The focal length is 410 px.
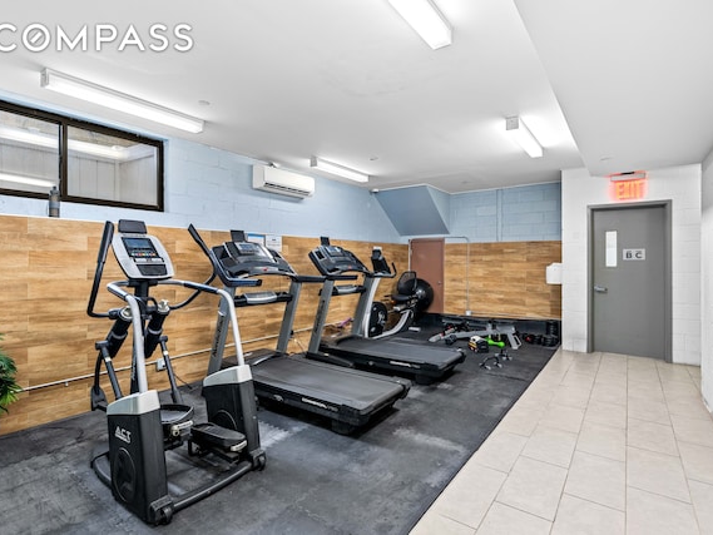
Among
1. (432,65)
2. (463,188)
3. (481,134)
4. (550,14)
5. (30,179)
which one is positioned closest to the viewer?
(550,14)

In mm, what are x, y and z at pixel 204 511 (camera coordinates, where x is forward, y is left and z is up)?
(2371, 863, -1395)

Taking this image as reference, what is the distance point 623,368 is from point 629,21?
4375 mm

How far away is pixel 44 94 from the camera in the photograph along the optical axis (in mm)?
3619

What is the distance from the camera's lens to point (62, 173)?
155 inches

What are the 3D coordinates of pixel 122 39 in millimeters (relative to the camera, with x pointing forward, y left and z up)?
(2790, 1561, 1523)

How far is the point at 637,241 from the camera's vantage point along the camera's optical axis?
5711 millimetres

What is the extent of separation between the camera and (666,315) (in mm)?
5412

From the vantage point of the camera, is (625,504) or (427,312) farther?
(427,312)

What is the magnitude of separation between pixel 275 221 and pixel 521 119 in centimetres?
350

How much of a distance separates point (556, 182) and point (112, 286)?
6800mm

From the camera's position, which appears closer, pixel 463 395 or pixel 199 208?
pixel 463 395

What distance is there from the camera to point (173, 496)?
2.52 m

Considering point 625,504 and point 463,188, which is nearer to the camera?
point 625,504

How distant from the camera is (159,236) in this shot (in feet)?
14.7

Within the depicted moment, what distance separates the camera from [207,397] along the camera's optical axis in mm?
3026

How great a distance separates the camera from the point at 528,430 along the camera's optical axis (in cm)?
333

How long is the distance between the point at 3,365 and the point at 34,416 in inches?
32.7

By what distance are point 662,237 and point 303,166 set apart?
512 centimetres

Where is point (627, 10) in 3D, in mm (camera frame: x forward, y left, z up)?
(1986, -1337, 1267)

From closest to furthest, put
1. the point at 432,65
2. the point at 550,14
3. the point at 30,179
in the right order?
the point at 550,14 → the point at 432,65 → the point at 30,179

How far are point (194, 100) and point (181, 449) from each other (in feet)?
9.67

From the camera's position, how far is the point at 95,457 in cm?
287
